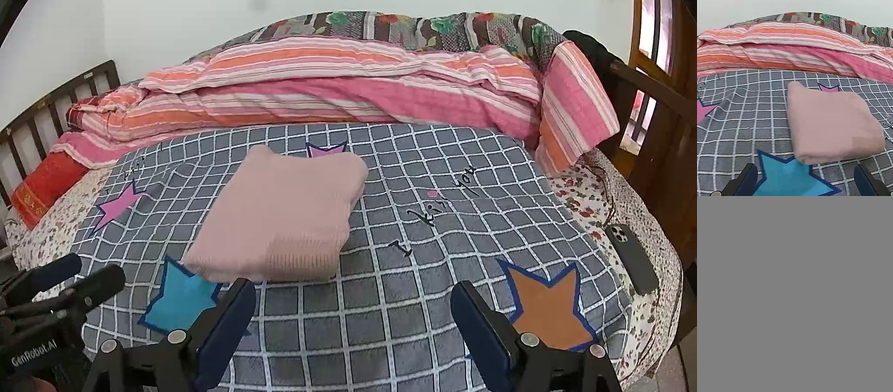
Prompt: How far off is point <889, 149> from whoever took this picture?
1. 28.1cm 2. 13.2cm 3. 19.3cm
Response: 1.

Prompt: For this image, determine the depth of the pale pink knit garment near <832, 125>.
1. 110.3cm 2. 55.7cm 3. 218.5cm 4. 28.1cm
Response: 4.

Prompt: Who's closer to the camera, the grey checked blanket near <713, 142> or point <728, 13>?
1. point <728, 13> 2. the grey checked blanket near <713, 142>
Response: 2.

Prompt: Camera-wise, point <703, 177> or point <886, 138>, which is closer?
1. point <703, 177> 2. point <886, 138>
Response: 1.

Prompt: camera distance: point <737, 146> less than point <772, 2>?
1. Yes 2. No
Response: 1.

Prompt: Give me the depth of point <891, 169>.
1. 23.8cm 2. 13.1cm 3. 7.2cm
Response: 1.

